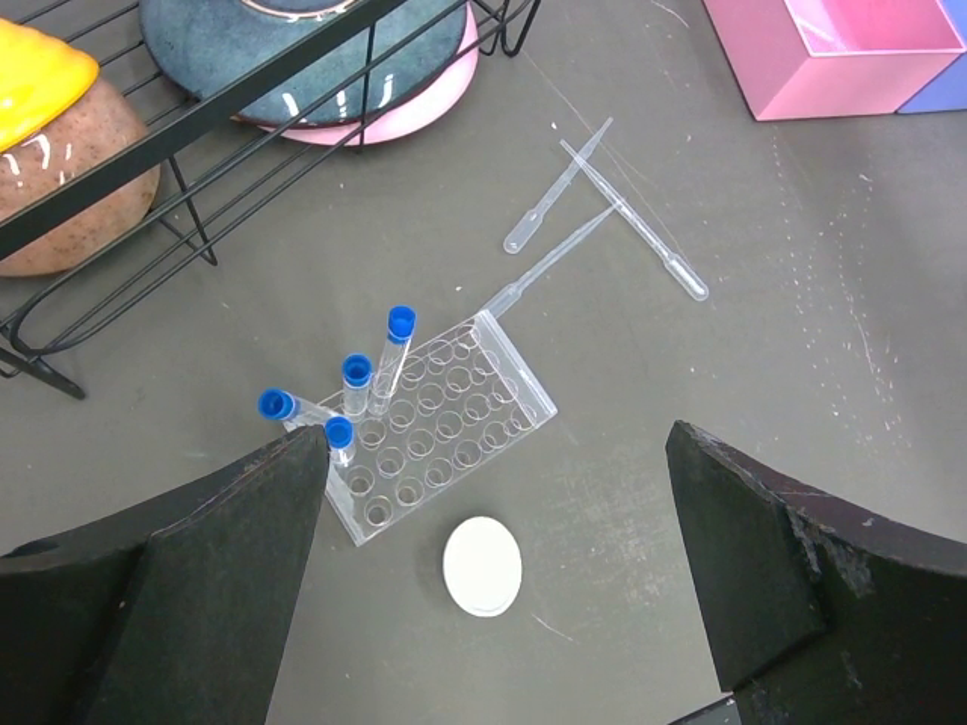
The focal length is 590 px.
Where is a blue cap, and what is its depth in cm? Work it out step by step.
Location: (401, 325)
Edge pixels: (400, 343), (403, 306)
Span in pixels = √((403 − 400)² + (343 − 306)²) = 37 px
Actual span ≈ 1.9 cm
Depth = focal length × actual span / span in pixels = 590 × 1.9 / 37 = 30.3 cm
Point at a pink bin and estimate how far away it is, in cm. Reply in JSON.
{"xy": [810, 59], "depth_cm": 42.6}
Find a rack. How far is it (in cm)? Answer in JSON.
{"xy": [142, 268], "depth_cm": 35.0}
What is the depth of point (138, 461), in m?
0.320
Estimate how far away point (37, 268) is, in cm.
30.6
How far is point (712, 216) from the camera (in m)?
0.450
